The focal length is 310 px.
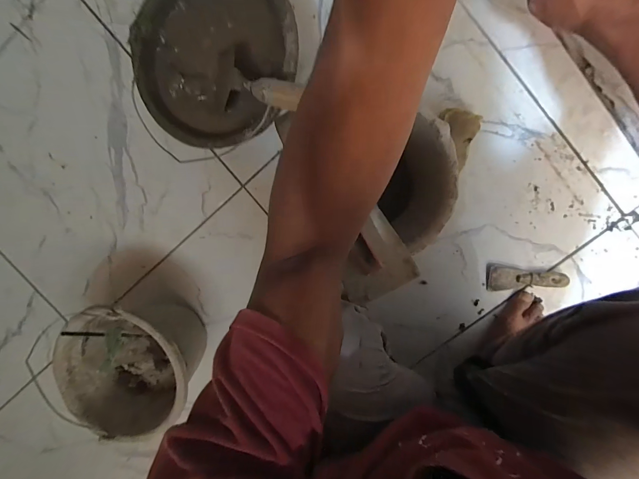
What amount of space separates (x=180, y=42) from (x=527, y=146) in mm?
601

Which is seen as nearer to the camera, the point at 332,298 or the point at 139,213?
the point at 332,298

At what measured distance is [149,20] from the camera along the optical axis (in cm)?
42.9

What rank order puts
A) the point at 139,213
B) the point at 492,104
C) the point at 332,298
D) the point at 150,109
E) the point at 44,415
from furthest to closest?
1. the point at 44,415
2. the point at 139,213
3. the point at 492,104
4. the point at 150,109
5. the point at 332,298

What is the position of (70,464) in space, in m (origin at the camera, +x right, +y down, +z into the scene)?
(-0.618, 0.558, 0.757)

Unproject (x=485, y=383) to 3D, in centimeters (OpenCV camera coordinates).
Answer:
(22.0, 19.1, 40.4)

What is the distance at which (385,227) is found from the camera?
16.82 inches

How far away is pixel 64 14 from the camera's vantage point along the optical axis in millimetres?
573

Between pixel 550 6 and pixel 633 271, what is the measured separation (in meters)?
0.548

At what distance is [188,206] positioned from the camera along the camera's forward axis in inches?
26.42

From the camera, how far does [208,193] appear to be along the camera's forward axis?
0.609 m

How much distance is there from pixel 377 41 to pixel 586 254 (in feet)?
2.198

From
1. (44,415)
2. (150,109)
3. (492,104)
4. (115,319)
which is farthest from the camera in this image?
(44,415)

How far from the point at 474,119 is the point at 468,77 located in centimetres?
11.3

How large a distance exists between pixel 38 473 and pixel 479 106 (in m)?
1.298

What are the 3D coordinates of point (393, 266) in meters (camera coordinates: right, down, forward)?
(0.104, 0.038, 0.432)

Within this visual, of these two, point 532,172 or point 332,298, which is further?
point 532,172

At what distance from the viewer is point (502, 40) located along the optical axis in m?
0.532

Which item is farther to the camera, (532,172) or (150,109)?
(532,172)

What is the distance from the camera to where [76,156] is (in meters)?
0.632

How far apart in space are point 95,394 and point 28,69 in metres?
0.635

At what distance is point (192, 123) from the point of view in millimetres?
464

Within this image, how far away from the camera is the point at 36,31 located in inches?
23.15
